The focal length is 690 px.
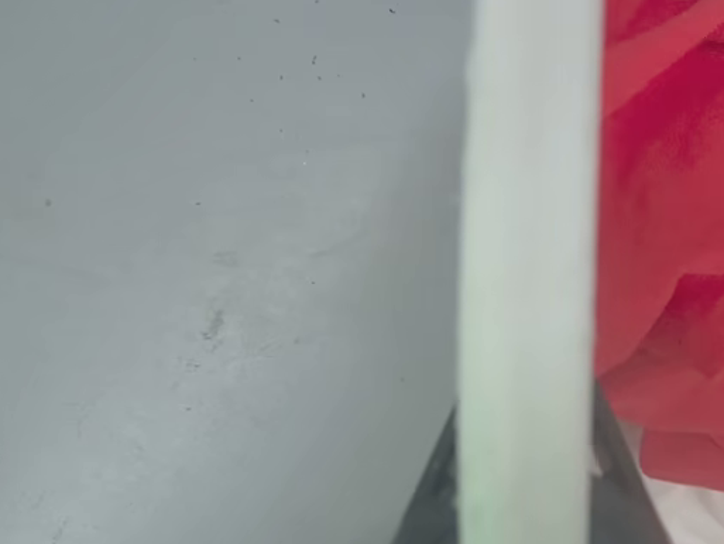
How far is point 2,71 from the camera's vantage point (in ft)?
1.541

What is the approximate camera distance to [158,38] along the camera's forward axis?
452 mm

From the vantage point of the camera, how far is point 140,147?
46.2cm

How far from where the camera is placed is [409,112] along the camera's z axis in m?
0.440

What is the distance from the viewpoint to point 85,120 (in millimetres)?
466
